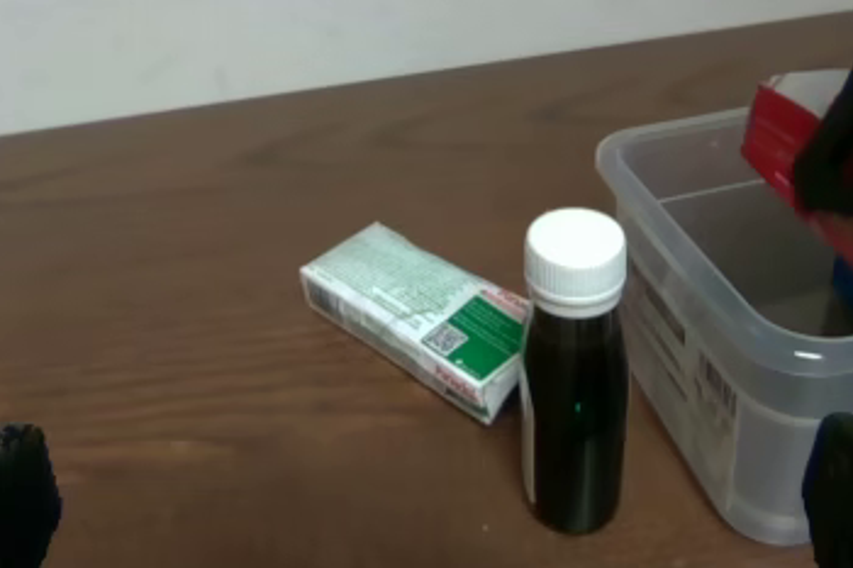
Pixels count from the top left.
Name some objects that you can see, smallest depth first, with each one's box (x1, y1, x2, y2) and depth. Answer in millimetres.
- dark bottle with white cap: [522, 210, 629, 534]; 238 mm
- white and green box: [300, 224, 529, 424]; 324 mm

